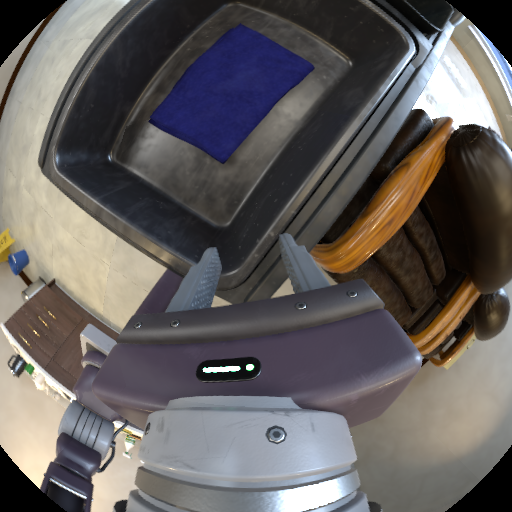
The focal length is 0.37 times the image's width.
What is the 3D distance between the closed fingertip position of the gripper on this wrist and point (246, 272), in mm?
91

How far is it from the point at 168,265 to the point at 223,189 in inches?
7.39

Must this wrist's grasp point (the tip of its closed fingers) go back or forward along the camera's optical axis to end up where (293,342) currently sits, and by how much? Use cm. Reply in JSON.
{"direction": "back", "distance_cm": 13.4}

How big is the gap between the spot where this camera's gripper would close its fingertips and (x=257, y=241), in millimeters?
74

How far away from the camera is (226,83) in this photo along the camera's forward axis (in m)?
0.26

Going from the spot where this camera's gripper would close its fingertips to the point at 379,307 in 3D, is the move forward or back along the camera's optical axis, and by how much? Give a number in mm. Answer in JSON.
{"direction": "back", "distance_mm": 129}

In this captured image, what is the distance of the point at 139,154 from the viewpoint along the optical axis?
319 mm

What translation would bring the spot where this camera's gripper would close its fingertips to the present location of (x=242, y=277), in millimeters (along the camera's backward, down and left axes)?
(-90, 35, 13)

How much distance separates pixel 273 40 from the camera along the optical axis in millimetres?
219

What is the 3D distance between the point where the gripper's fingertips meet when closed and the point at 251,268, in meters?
0.09

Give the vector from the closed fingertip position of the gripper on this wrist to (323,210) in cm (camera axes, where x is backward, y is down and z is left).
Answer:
(-5.3, -5.6, -9.6)

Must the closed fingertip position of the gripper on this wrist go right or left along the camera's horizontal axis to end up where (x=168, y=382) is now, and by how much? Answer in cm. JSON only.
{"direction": "left", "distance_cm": 1.9}

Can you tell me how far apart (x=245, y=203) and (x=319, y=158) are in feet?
0.62

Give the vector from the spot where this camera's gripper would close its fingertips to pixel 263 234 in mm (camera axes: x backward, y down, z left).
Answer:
(-67, -25, -16)

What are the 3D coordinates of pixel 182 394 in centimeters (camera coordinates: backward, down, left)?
(-4.0, 3.7, 2.0)

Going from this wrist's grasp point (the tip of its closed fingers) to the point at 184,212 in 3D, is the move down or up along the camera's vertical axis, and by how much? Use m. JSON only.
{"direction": "up", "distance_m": 0.084}

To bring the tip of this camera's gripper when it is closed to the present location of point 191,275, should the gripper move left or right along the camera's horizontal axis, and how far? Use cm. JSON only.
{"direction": "left", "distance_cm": 4.0}

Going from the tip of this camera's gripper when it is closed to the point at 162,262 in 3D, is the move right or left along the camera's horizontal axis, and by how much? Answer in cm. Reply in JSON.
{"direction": "left", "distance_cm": 13.8}

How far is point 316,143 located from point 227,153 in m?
0.17

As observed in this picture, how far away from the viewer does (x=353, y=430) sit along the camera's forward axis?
2.32m
